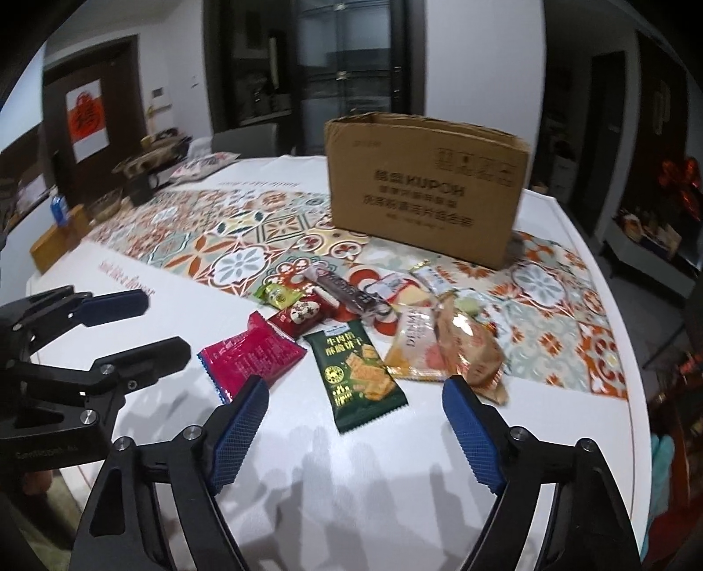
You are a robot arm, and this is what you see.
Q: What's the distance from my viewpoint to the brown cardboard box near 435,185 in cm? No need to be exact. Answer in JSON.
A: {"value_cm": 26}
Q: How wide do my fingers need to spread to hold the green cracker packet near 362,391 in cm? No need to be exact. Answer in JSON.
A: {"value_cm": 5}
Q: How far is the green cracker packet near 362,391 from me, looking through this camera in cm? No need to be exact. Answer in JSON.
A: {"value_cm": 18}
